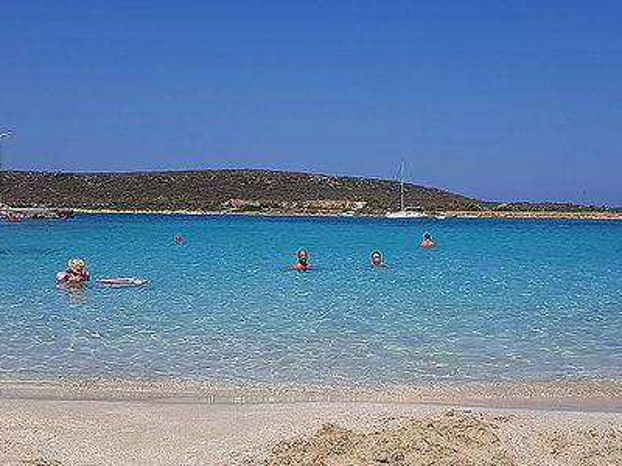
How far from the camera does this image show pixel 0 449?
5338 mm

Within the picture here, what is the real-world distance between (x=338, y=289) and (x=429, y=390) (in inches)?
373

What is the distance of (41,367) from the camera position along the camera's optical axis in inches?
343

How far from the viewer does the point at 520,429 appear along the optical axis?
19.1 ft

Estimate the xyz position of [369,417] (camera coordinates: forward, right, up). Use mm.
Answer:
(6286, 440, -1387)

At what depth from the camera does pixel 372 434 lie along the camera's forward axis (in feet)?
18.5

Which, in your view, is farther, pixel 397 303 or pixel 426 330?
pixel 397 303

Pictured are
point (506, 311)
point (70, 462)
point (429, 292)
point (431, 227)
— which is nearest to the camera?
point (70, 462)

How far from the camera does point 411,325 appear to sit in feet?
39.0

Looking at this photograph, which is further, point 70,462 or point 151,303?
point 151,303

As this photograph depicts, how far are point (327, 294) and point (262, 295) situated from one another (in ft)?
4.26

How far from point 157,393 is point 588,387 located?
159 inches

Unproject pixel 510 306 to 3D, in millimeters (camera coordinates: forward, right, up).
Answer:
(14157, 3406, -1260)

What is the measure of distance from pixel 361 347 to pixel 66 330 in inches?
158

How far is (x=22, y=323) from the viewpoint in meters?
11.7

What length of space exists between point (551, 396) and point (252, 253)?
23319 mm

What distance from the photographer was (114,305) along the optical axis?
1399 cm

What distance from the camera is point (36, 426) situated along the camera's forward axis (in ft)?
19.6

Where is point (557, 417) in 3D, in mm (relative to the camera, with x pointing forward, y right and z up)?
(6435, 1913, -1430)

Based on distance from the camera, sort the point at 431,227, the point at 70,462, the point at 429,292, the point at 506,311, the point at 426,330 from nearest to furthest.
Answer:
the point at 70,462
the point at 426,330
the point at 506,311
the point at 429,292
the point at 431,227

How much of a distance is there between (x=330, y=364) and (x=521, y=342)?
284 cm

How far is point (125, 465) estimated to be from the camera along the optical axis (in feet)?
16.8

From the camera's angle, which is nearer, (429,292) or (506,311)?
(506,311)
